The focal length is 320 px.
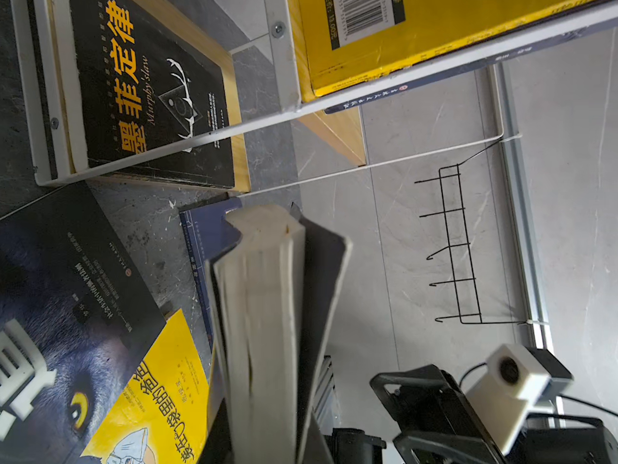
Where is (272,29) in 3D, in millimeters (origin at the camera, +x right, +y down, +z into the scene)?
(-20, -96, 163)

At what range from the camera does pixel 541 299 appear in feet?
2.488

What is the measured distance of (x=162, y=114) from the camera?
0.289 m

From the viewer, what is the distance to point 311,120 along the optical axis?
0.662 ft

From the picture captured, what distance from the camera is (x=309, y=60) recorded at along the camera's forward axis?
18.9 centimetres

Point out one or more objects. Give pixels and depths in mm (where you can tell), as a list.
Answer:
- portrait-cover book (264, 332)
- black book (149, 84): 276 mm

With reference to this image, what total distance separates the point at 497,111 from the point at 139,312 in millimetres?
814

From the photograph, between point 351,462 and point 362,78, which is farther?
point 351,462

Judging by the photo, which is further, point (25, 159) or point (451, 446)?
point (451, 446)

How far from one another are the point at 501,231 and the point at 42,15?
33.68 inches

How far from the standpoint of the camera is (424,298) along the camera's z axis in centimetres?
84.4

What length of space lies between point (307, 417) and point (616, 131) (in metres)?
0.920

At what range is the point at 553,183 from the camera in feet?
2.496

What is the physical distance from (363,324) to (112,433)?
72.6cm

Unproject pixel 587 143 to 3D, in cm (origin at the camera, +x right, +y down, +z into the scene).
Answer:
(55.6, -16.8, 74.1)

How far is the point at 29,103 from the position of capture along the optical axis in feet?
0.708

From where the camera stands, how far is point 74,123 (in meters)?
0.207

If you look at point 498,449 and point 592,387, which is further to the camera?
point 592,387
